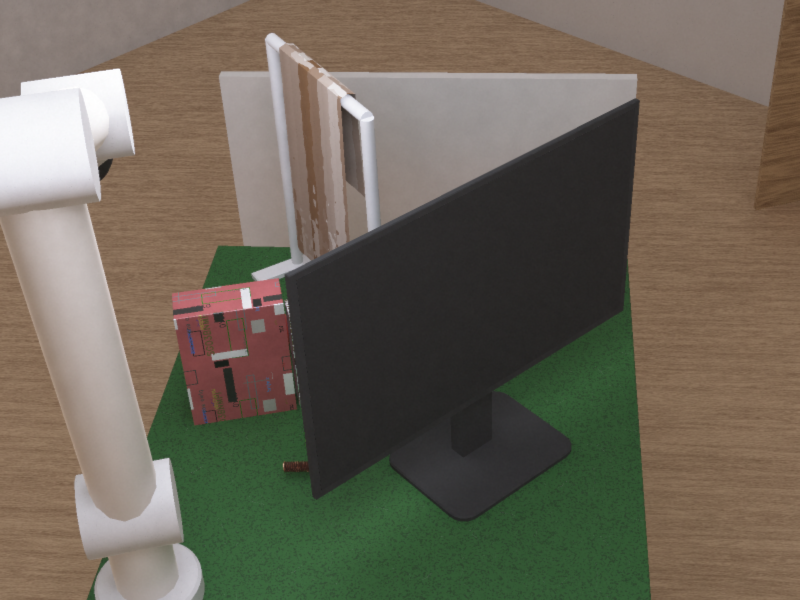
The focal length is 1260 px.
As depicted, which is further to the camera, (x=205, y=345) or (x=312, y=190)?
(x=312, y=190)

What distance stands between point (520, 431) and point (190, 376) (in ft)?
1.56

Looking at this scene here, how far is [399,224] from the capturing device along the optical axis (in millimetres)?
1442

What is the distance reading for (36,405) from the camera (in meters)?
3.09

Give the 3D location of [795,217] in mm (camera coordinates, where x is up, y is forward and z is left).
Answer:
(233, 3576, -1118)

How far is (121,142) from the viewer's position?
56.97 inches

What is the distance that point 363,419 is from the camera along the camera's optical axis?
5.124 ft

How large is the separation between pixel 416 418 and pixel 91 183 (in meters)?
0.67

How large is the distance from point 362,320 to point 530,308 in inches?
12.00

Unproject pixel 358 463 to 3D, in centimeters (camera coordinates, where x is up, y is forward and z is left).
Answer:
(-20.6, 159.6, 5.2)

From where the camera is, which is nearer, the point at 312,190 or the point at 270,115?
the point at 312,190

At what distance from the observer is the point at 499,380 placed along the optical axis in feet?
5.64

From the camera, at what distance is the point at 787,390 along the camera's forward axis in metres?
3.01

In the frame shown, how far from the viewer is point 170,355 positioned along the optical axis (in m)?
3.22

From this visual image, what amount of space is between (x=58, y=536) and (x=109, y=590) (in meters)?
1.24

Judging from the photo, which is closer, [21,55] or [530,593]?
[530,593]

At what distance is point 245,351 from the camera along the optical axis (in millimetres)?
1791

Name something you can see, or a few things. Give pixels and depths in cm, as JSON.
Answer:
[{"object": "box", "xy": [234, 351], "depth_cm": 178.8}]
